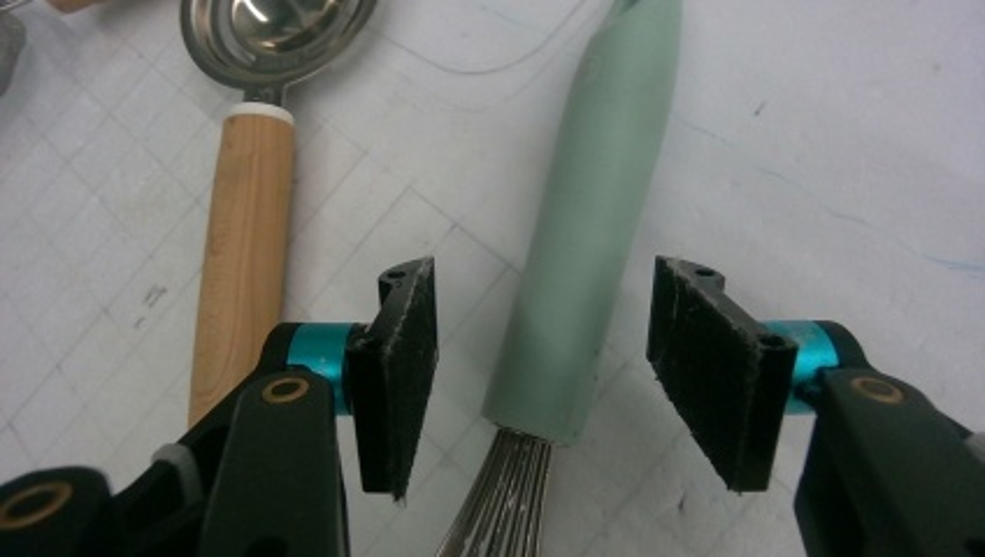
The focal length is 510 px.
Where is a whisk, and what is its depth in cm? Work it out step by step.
Position in the image: (593, 221)
Endpoints: (526, 268), (614, 293)
Apparent size = sqrt((614 - 526)^2 + (293 - 268)^2) = 91 px
True size: about 2.0 cm
Depth = focal length * true size / apparent size = 510 * 2.0 / 91 = 11.2 cm
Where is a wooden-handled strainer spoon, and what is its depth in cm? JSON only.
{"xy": [249, 233], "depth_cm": 13.4}
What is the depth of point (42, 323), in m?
0.169
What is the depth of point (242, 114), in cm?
14.1
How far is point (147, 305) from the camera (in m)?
0.160
